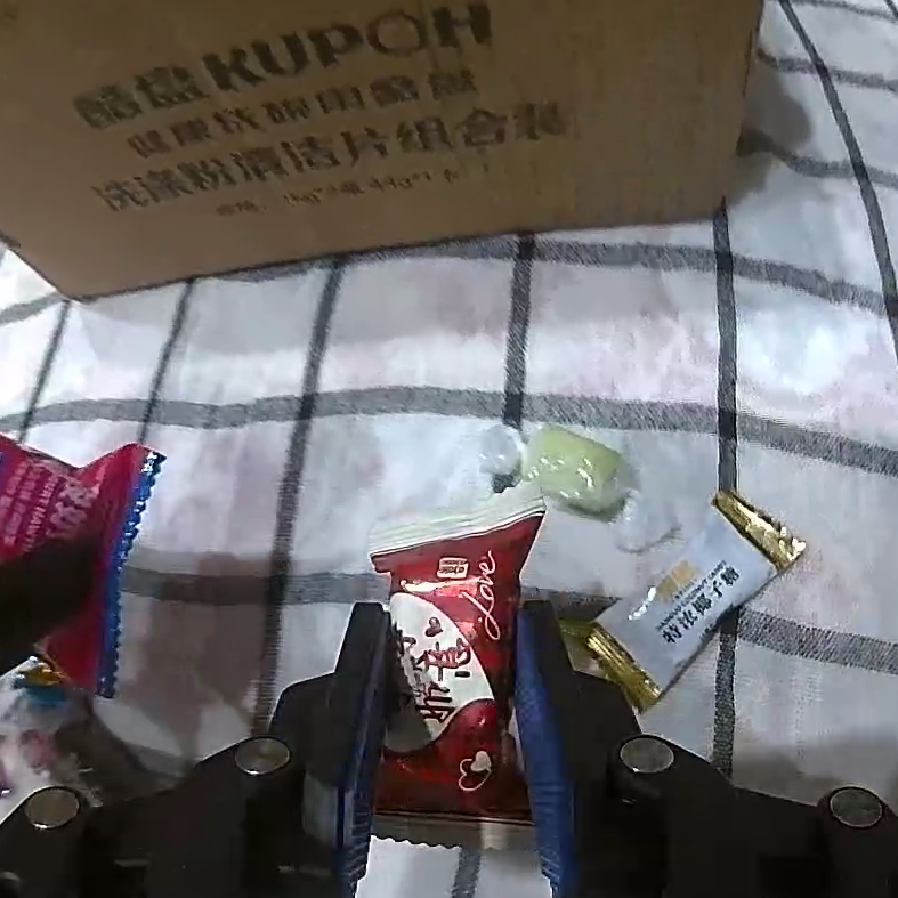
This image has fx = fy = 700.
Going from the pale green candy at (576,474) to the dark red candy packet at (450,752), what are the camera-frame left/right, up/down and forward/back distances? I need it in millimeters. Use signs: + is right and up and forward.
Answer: [-32, -42, -70]
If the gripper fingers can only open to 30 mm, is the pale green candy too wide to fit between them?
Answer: Nope.
